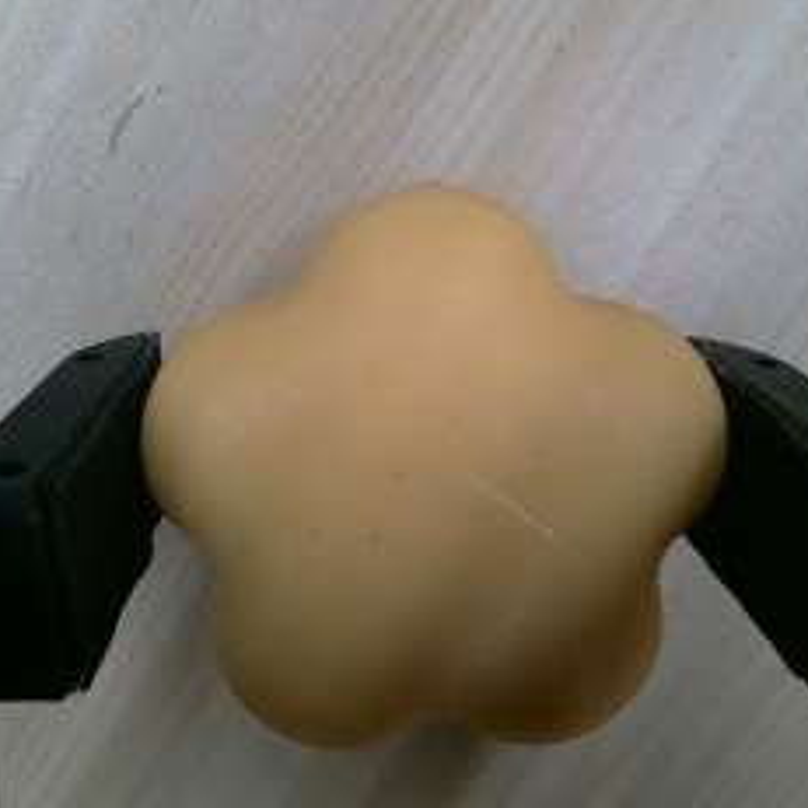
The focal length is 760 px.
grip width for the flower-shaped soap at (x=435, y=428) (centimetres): 5
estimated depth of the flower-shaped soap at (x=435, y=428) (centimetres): 7
